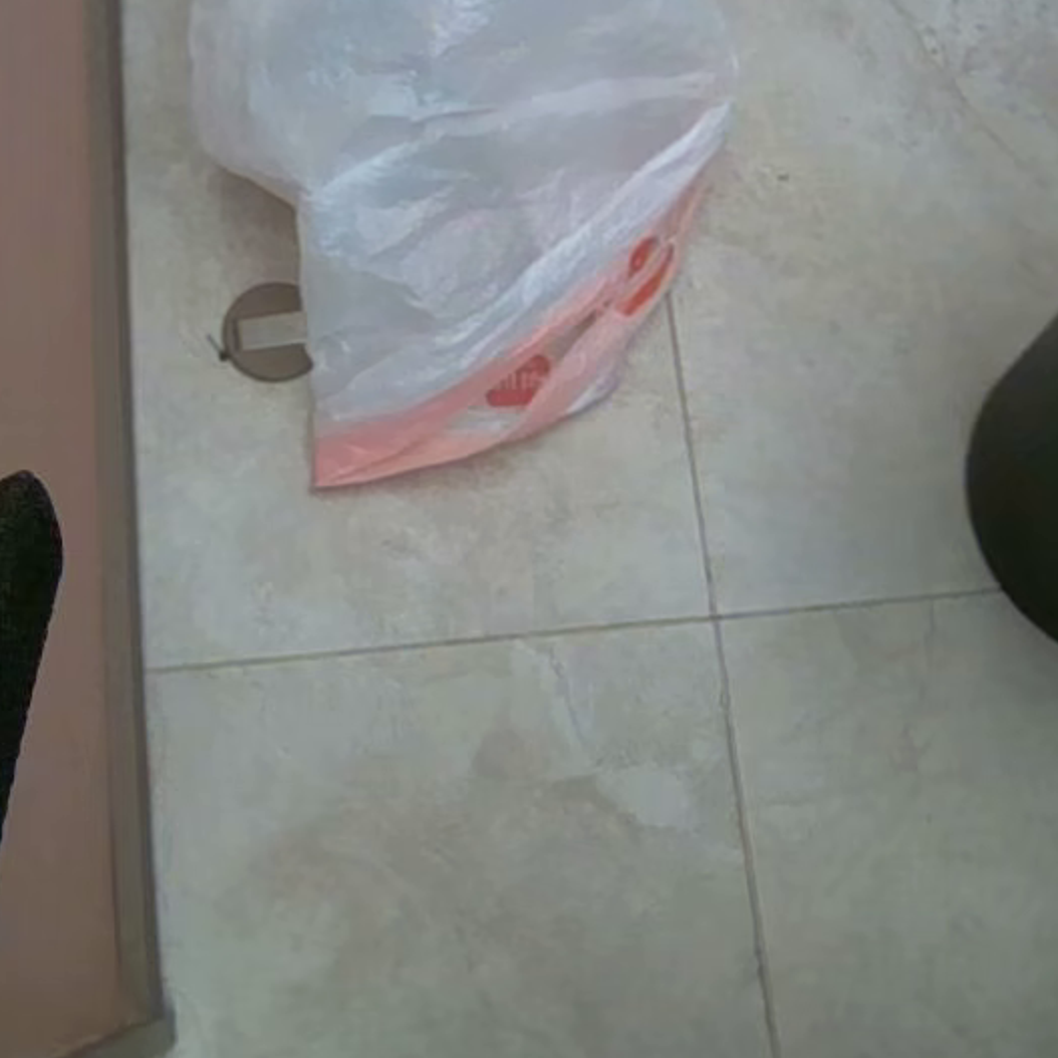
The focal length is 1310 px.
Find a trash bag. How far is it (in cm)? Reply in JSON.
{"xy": [462, 59], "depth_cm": 62.0}
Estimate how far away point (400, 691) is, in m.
0.67
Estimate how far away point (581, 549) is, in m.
0.69
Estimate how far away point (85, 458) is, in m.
0.61
